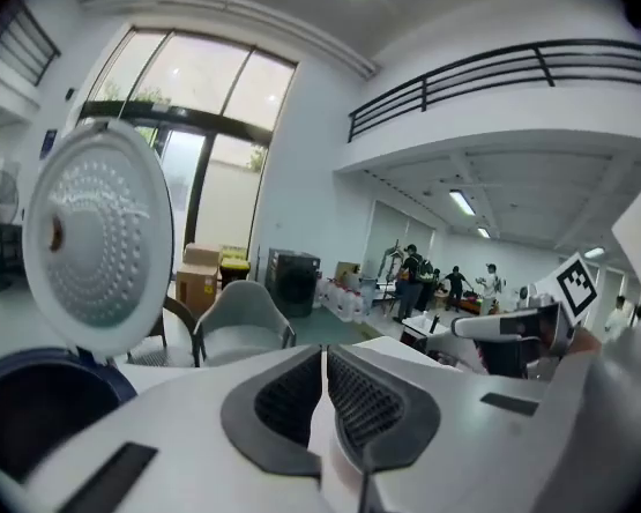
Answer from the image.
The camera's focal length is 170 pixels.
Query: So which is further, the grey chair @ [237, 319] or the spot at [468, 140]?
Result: The spot at [468, 140].
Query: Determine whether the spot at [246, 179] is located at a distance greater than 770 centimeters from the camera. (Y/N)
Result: N.
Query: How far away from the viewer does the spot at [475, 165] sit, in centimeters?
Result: 213.9 centimeters.
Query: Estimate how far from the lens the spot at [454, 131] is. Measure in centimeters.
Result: 142.3 centimeters.
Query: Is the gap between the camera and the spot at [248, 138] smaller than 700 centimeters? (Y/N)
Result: Y.
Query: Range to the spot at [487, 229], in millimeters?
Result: 4239 millimeters.
